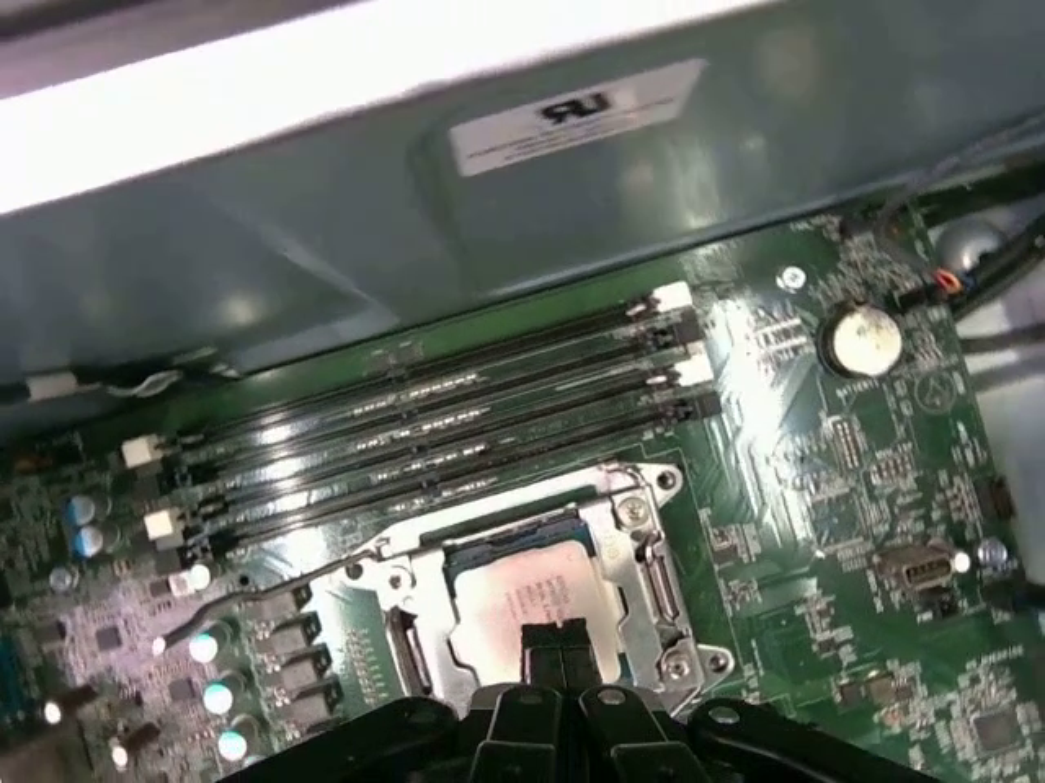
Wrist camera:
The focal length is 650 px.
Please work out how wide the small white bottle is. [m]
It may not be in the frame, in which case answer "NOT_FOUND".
NOT_FOUND
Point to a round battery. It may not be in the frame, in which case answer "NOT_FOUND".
column 861, row 338
